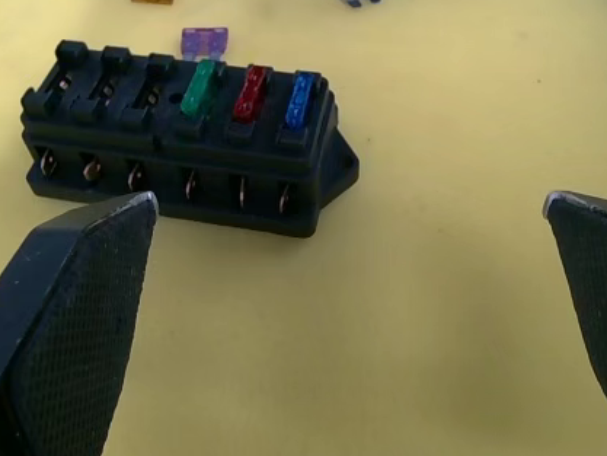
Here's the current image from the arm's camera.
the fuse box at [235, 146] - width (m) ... 0.047
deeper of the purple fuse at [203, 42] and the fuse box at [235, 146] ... purple fuse
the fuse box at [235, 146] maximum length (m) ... 0.102
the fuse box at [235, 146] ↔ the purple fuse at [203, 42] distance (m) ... 0.082
